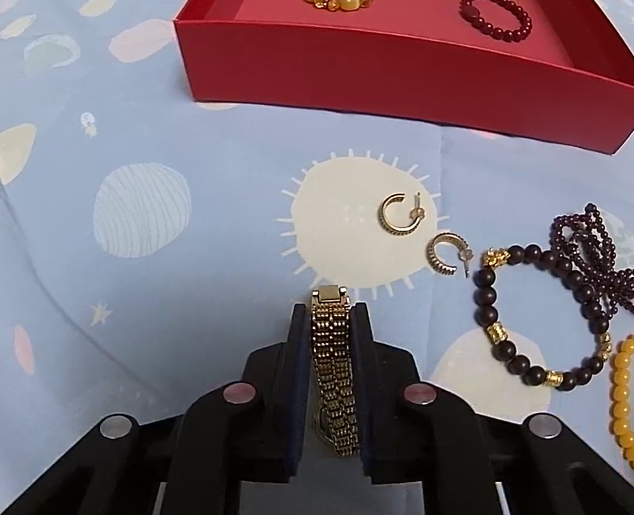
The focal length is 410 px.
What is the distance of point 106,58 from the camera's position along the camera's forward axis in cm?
20.9

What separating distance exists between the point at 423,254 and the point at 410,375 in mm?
80

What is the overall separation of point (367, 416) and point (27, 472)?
0.141 metres

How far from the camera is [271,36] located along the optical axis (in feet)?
0.494

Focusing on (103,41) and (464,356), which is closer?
(464,356)

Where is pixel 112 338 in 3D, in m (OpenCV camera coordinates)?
(-0.078, 0.033, 0.140)

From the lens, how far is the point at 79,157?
0.574 feet

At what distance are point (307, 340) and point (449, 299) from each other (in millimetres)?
71

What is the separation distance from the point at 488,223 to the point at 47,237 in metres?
0.198

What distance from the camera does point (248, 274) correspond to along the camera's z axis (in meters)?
0.155

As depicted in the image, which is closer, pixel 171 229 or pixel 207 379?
pixel 207 379

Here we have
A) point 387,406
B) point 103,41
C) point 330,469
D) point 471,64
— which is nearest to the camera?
point 387,406

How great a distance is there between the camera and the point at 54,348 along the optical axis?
5.34 inches

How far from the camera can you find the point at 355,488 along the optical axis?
123mm

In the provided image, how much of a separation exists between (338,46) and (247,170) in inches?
2.63

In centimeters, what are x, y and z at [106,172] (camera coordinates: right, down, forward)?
(-10.0, -3.8, 17.2)

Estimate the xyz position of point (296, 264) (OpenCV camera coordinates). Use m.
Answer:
(-0.008, 0.003, 0.157)

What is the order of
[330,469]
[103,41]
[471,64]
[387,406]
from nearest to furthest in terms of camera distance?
[387,406], [330,469], [471,64], [103,41]

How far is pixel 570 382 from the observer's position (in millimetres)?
133

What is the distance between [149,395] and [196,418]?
75 mm

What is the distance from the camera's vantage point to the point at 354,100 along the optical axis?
0.182m

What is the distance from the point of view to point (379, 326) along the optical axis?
14.8 cm

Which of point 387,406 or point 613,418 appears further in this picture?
point 613,418
